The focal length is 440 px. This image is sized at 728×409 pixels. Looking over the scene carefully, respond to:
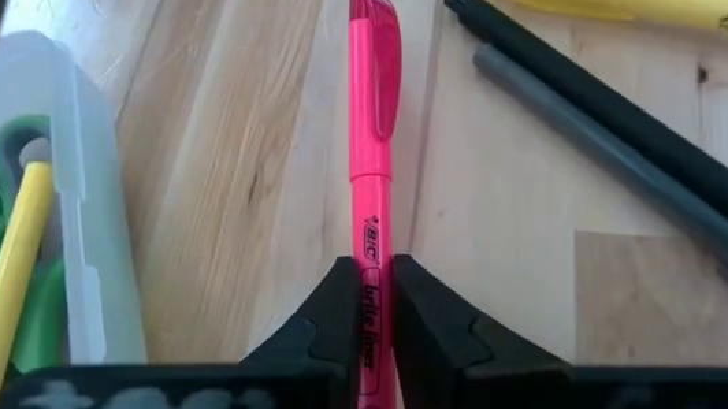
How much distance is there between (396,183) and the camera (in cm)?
13.7

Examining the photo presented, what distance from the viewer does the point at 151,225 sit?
15.1 cm

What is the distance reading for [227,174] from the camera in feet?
0.498

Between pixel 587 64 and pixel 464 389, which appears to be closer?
pixel 464 389

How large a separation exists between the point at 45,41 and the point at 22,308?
0.088m

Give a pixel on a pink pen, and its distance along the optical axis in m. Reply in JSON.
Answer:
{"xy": [371, 116], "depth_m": 0.114}

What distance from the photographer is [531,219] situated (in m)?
0.125

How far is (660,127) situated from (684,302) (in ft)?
0.146

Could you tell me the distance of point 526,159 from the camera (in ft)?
0.432

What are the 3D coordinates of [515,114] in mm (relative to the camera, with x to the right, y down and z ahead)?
(46, -28, 138)

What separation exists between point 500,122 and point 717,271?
0.066 metres

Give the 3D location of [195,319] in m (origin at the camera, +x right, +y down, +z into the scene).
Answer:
(-0.052, 0.036, 0.134)

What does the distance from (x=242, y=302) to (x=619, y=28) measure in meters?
0.144

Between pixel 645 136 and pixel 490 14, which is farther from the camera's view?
pixel 490 14

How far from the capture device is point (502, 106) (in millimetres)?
140

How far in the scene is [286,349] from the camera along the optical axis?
63 millimetres

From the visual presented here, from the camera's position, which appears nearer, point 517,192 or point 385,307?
point 385,307

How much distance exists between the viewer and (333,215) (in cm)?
13.8
